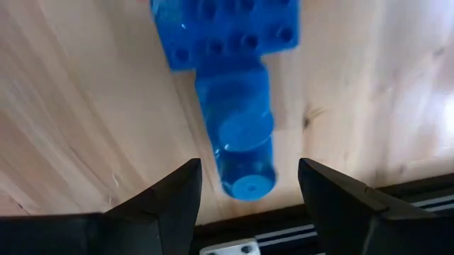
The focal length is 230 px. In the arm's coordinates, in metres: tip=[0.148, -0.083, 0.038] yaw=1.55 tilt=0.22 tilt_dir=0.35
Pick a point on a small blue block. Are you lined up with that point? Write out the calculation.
Small blue block: at (241, 142)
Spot straight below the gripper: (253, 167)
Error right in the image ≈ -0.005 m
Error up in the image ≈ 0.016 m
Image right, in the arm's axes = (cos(yaw), sin(yaw)) = (cos(1.55), sin(1.55)) = (0.021, 1.000)
Image up, in the arm's axes = (-sin(yaw), cos(yaw)) = (-1.000, 0.021)
Move = error right × image right + error up × image up = -0.005 × (0.021, 1.000) + 0.016 × (-1.000, 0.021) = (-0.016, -0.005) m
New position = tip + move = (0.148, -0.083) + (-0.016, -0.005) = (0.132, -0.088) m
Length of the move = √((-0.016)² + (-0.005)²) = 0.017 m
Lined up (within 0.02 m)? 0.017 < 0.02, so yes
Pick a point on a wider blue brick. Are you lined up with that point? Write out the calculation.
Wider blue brick: at (227, 32)
Spot straight below the gripper: (253, 167)
Error right in the image ≈ -0.009 m
Error up in the image ≈ 0.055 m
Image right, in the arm's axes = (cos(yaw), sin(yaw)) = (cos(1.55), sin(1.55)) = (0.021, 1.000)
Image up, in the arm's axes = (-sin(yaw), cos(yaw)) = (-1.000, 0.021)
Move = error right × image right + error up × image up = -0.009 × (0.021, 1.000) + 0.055 × (-1.000, 0.021) = (-0.055, -0.008) m
New position = tip + move = (0.148, -0.083) + (-0.055, -0.008) = (0.093, -0.091) m
Length of the move = √((-0.055)² + (-0.008)²) = 0.056 m
Lined up (within 0.02 m)? 0.056 ≥ 0.02, so no
